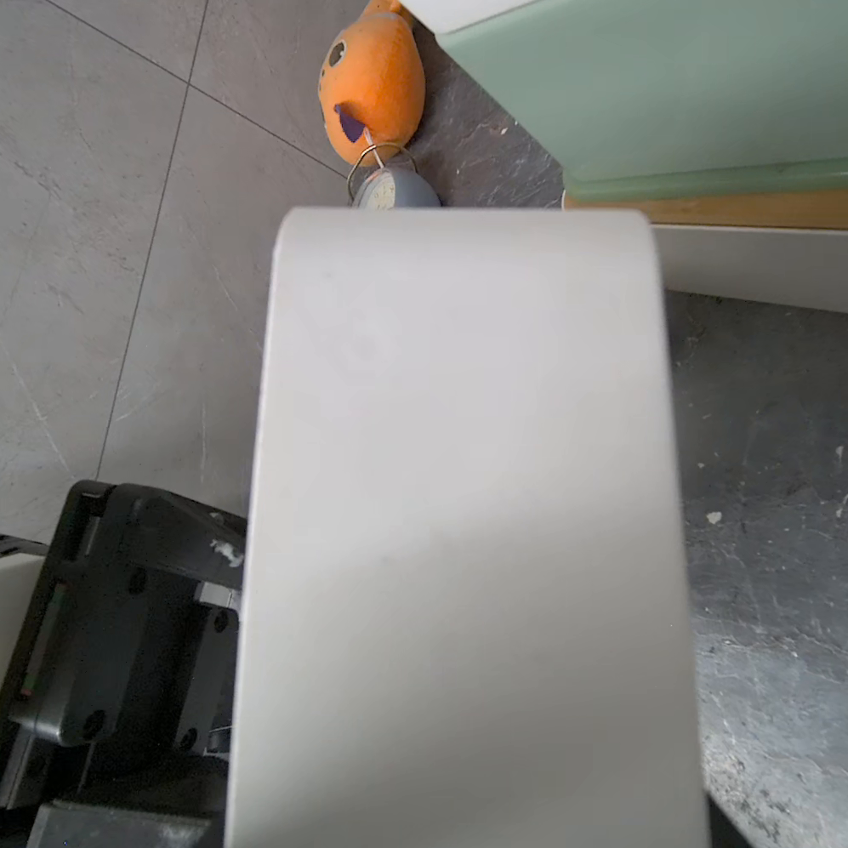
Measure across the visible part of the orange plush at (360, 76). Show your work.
Real span ≈ 9.7 cm
Edges: (318, 86), (421, 64)
Apparent span = √((421 - 318)² + (86 - 64)²) = 105 px
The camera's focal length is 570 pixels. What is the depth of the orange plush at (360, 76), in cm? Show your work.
Depth = focal length · real span / apparent span = 570 · 9.7 / 105 = 52.7 cm
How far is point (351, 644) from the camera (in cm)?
7.4
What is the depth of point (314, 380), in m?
0.08
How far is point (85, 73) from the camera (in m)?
0.56
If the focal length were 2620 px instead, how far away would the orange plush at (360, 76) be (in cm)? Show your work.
Depth = focal length · real span / apparent span = 2620 · 9.7 / 105 = 242.0 cm
